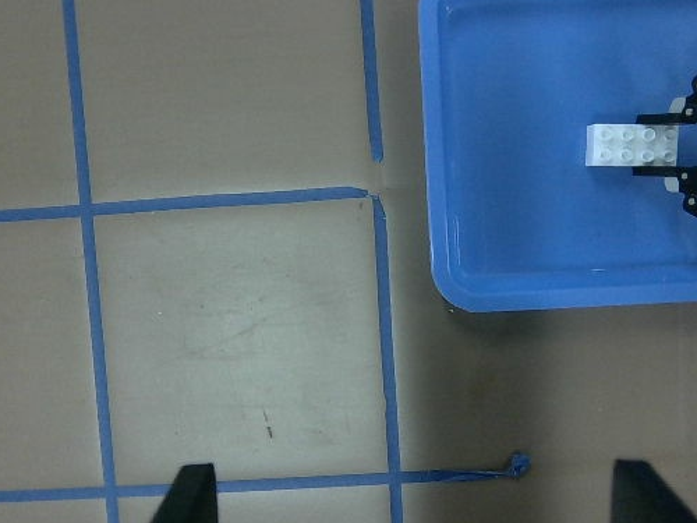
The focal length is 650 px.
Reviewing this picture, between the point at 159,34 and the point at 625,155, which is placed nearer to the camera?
the point at 625,155

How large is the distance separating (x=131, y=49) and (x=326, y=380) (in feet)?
1.028

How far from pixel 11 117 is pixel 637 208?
51.4 cm

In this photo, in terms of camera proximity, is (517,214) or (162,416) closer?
(517,214)

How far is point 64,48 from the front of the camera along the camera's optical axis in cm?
52.6

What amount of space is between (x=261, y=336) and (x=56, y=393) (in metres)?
0.181

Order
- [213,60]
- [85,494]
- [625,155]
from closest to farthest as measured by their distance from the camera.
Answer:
1. [625,155]
2. [213,60]
3. [85,494]

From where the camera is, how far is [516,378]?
0.533m

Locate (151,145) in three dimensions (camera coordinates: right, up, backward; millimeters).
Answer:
(-161, 95, -530)

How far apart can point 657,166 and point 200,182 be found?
360mm

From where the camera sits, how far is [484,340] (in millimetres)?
531

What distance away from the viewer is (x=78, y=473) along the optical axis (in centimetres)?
56.2

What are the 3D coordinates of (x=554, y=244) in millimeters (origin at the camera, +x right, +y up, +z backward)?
(166, 14, -518)

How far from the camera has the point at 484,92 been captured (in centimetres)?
50.8

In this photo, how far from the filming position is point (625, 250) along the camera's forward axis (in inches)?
20.28

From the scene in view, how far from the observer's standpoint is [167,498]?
0.130 meters

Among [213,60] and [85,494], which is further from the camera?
[85,494]

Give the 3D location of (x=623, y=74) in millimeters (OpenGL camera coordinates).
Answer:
(218, 148, -500)

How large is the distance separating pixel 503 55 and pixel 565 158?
96 mm

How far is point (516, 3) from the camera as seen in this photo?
0.498 metres

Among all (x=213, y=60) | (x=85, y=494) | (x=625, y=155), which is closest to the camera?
(x=625, y=155)

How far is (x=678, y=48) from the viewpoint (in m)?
0.496

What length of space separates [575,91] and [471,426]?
0.933 feet
